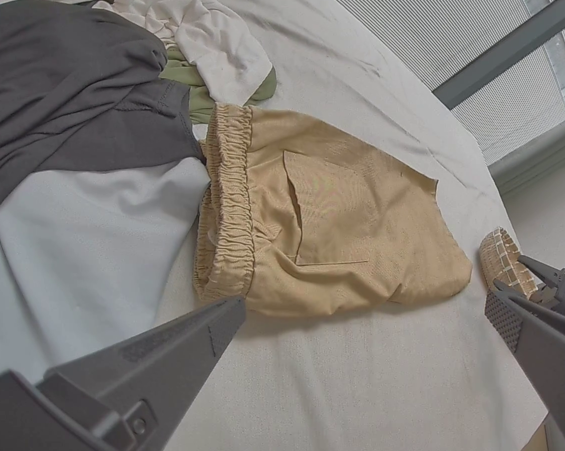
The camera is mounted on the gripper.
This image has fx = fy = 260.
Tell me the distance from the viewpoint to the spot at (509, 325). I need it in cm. It's roughly 6.7 centimetres from the lens.
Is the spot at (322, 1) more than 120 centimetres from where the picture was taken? no
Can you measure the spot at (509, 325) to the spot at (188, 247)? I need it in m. Around 0.219 metres.
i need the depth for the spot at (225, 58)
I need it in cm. That's 28.1 centimetres.
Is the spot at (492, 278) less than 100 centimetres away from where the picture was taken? yes
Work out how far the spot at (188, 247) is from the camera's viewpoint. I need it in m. The depth is 0.223 metres.
